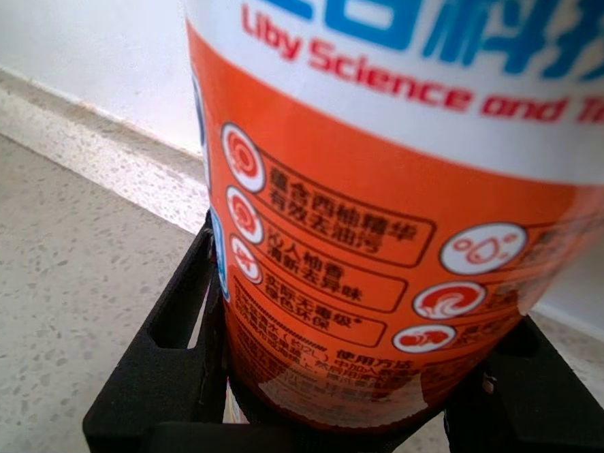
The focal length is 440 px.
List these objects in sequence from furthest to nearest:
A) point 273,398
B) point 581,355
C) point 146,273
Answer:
1. point 146,273
2. point 581,355
3. point 273,398

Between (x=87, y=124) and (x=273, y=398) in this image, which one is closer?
(x=273, y=398)

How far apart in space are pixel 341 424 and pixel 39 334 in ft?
0.538

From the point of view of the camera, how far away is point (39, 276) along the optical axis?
21.4cm

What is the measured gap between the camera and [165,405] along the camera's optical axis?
75mm

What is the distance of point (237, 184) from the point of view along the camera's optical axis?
0.061 metres

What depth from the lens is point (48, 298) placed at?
20.6 cm

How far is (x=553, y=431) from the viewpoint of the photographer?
73 mm

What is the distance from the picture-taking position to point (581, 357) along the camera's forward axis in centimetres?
15.9

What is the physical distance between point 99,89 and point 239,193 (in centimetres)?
19.8

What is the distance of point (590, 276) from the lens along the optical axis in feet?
0.462

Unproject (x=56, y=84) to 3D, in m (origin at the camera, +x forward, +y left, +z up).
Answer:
(0.240, 0.136, 0.078)

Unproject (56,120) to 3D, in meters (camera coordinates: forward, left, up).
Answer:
(0.238, 0.135, 0.058)

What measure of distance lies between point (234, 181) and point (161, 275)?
17.1cm

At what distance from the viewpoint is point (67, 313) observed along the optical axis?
0.660ft

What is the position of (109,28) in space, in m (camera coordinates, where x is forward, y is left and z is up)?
(0.192, 0.085, 0.087)

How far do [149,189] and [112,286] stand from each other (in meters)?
0.054

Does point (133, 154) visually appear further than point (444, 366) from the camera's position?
Yes

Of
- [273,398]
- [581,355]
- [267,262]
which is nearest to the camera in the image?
[267,262]

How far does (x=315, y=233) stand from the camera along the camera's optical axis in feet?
0.186

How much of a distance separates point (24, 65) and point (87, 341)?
6.44 inches

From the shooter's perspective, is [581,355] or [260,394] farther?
[581,355]
